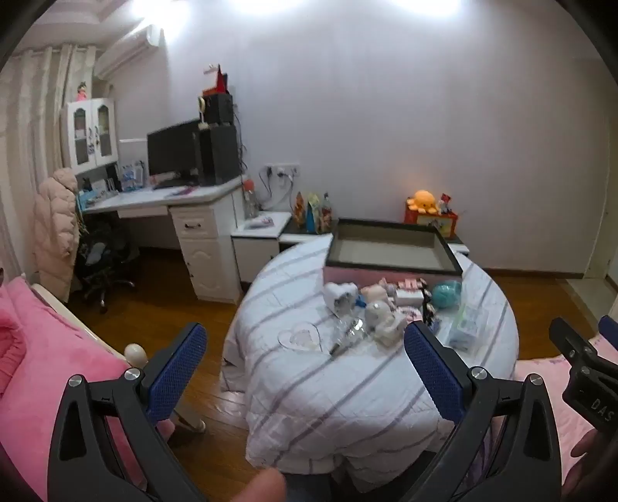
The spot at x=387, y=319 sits 0.31 m from the camera.
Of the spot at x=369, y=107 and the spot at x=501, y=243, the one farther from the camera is the spot at x=501, y=243.
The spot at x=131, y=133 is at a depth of 1.54 m.
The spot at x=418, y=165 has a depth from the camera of 1.35 m.
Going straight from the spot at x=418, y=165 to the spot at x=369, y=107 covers 0.49 m.
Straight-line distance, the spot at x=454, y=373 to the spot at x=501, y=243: 2.08 m.
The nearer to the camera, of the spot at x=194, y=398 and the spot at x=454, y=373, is the spot at x=454, y=373.
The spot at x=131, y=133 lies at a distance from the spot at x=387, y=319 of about 2.40 m.
